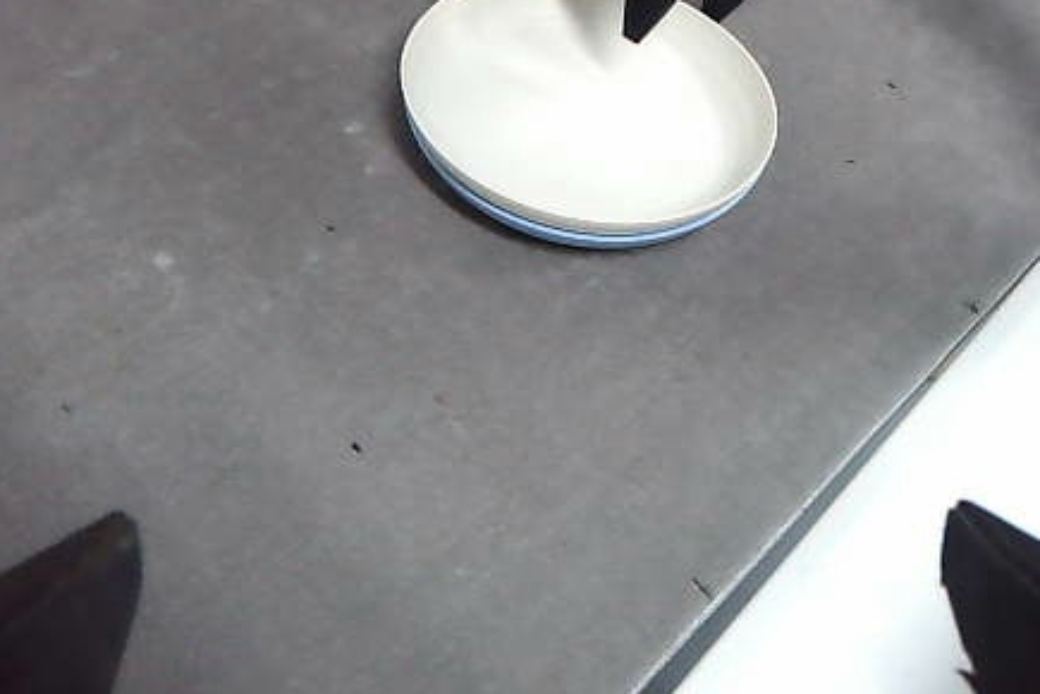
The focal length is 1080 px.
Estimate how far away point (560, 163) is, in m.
0.572
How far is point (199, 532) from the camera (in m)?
0.443
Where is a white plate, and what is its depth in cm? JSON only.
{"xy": [584, 130], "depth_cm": 58.9}
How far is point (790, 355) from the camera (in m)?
0.533
